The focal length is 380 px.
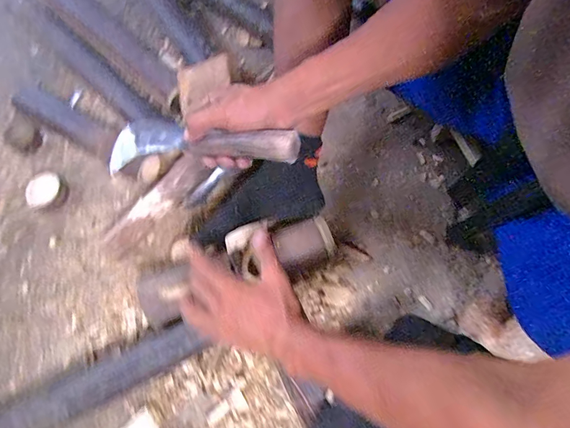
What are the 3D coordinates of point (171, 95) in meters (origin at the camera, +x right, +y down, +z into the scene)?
(-0.199, -0.209, 0.667)

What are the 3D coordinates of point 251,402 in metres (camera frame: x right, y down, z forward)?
(-0.049, 0.282, 0.565)

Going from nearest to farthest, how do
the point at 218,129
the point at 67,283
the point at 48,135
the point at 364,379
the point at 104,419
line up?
the point at 364,379, the point at 218,129, the point at 104,419, the point at 67,283, the point at 48,135

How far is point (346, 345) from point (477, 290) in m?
0.313

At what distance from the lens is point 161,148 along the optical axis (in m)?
0.464

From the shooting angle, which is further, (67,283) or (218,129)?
(67,283)

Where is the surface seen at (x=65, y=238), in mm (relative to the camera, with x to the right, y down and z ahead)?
(-376, 42, 648)

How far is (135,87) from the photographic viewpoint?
2.397ft

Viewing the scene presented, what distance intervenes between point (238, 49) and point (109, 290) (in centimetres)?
51.1

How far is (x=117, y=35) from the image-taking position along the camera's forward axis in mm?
757

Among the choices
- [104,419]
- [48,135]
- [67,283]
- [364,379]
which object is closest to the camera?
[364,379]

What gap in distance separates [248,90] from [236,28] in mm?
435

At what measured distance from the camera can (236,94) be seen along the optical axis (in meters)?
0.413

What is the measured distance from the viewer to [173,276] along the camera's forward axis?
1.907ft

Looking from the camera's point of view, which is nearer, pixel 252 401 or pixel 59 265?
pixel 252 401

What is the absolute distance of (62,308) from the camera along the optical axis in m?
0.607

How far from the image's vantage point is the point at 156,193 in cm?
59.0

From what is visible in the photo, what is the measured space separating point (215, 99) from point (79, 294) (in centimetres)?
41.5

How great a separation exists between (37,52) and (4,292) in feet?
1.452

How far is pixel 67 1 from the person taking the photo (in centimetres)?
79.1

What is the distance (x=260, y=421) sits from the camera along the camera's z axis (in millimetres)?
558

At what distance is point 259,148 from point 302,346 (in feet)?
0.721

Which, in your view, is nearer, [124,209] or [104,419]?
[104,419]
